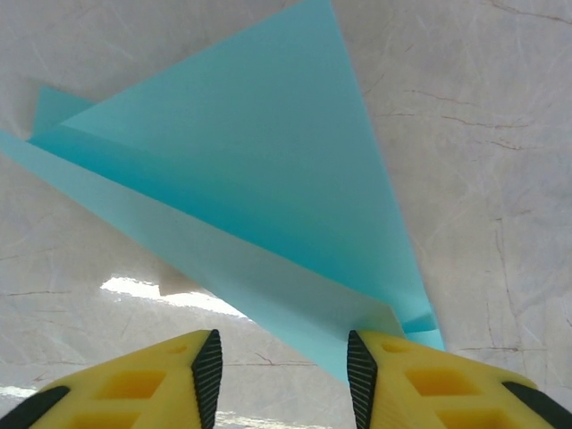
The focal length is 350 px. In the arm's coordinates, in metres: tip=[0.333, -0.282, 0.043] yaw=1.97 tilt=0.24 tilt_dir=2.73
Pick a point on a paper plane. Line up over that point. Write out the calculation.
Paper plane: at (269, 206)
Going straight down, the gripper lands at: (270, 302)
Error right in the picture ≈ 0.000 m
Error up in the picture ≈ 0.034 m
Picture right, in the arm's axes = (cos(yaw), sin(yaw)) = (cos(1.97), sin(1.97)) = (-0.389, 0.921)
Picture up, in the arm's axes = (-sin(yaw), cos(yaw)) = (-0.921, -0.389)
Move = error right × picture right + error up × picture up = 0.000 × (-0.389, 0.921) + 0.034 × (-0.921, -0.389) = (-0.031, -0.013) m
Goal = tip + move = (0.333, -0.282) + (-0.031, -0.013) = (0.302, -0.295) m
Distance to move = √((-0.031)² + (-0.013)²) = 0.034 m
Lined up before moving (within 0.02 m)? 0.034 ≥ 0.02, so no
